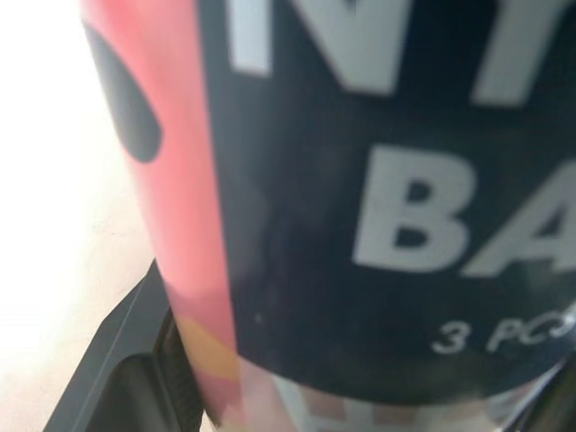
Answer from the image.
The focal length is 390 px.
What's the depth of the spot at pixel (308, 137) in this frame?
4.2 centimetres
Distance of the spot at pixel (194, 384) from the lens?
6.8 centimetres
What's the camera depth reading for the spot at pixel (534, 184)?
4.1 centimetres
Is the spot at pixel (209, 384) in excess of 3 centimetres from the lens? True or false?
True
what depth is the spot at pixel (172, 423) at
6.5 centimetres
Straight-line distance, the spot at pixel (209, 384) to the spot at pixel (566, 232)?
5.5 centimetres
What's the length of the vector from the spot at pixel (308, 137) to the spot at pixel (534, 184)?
2.5 centimetres
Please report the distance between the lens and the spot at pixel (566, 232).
4.4 centimetres
